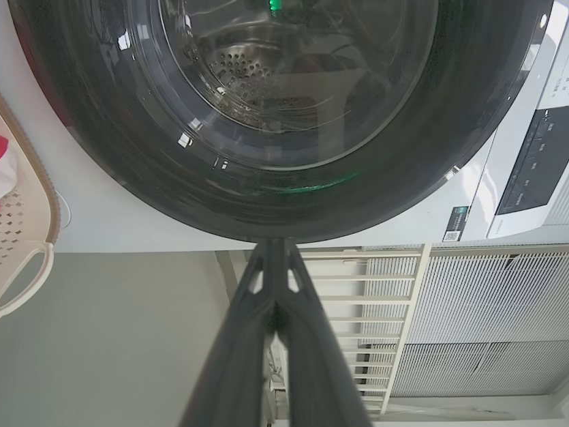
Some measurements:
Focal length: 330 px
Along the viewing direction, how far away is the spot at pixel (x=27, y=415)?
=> 54.9cm
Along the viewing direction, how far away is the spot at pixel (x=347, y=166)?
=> 41.1cm
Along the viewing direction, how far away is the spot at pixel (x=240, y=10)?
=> 37.5cm
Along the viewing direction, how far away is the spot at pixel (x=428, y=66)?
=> 34.8cm
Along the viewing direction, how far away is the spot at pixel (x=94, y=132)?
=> 37.0cm
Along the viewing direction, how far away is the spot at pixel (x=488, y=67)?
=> 31.9cm
